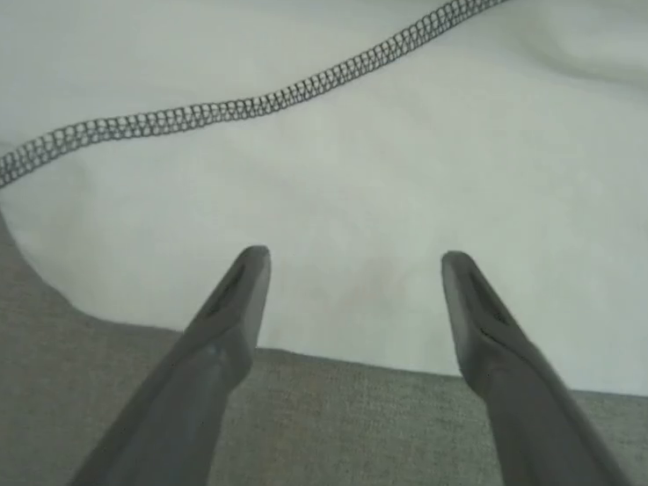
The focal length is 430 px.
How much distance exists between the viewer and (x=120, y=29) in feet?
0.488

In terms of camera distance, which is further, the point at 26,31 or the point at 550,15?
the point at 26,31

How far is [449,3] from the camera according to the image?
13.5cm

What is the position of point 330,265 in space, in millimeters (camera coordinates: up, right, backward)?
(-7, 2, -137)

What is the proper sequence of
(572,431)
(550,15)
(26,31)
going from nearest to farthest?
(572,431) → (550,15) → (26,31)

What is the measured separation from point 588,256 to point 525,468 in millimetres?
97

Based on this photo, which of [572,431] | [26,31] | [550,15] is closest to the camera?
[572,431]

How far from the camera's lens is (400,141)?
14.1 centimetres

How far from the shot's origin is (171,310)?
0.451 ft

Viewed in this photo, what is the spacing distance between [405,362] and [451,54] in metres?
0.103

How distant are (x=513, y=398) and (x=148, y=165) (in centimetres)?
12.3

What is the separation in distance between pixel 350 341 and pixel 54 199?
0.342 ft

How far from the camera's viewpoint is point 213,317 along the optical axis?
3.44 inches

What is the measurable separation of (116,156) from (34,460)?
0.097 meters

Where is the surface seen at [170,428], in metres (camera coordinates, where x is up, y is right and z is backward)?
(-0.028, -0.023, -0.068)

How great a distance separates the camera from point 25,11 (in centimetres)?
15.1

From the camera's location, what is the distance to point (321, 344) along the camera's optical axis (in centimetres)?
13.8

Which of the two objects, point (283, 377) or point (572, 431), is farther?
point (283, 377)

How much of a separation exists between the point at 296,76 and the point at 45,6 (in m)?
0.095

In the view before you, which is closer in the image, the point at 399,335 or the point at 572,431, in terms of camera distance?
the point at 572,431

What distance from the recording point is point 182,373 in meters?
0.075

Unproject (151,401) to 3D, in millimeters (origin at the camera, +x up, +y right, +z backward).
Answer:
(-25, -27, -70)

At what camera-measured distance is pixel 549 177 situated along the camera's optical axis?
140 millimetres
